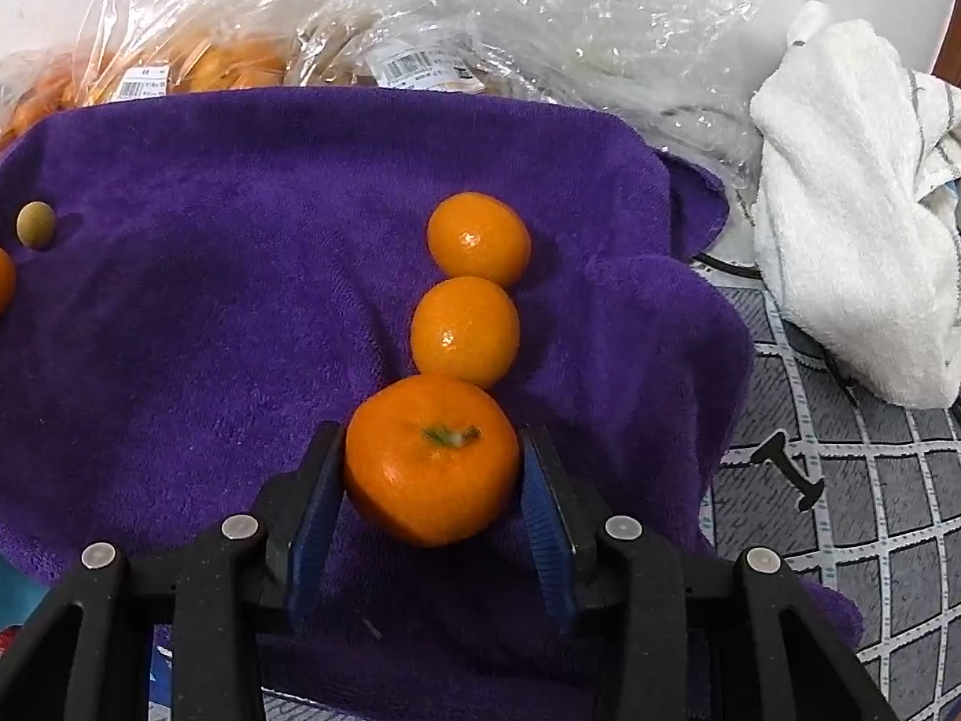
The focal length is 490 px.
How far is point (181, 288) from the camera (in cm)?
17.1
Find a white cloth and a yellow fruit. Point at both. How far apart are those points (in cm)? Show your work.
White cloth: at (825, 197), depth: about 13.9 cm
Yellow fruit: at (462, 335), depth: about 12.9 cm
Difference across the image: about 15.4 cm
Depth difference = 13.9 - 12.9 = 1.0 cm
Distance = sqrt(difference across the image^2 + depth difference^2) = sqrt(15.4^2 + 1.0^2) = 15.4 cm
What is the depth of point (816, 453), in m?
0.121
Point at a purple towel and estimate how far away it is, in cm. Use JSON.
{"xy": [235, 271], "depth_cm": 17.5}
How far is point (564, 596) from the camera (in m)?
0.065
